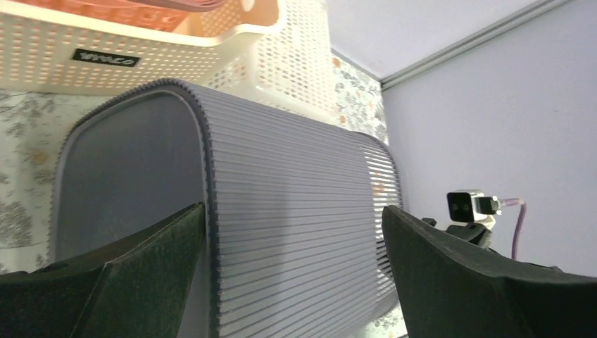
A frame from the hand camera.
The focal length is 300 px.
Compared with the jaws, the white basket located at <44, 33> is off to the left.
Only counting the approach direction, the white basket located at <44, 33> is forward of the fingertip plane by 0.151 m.
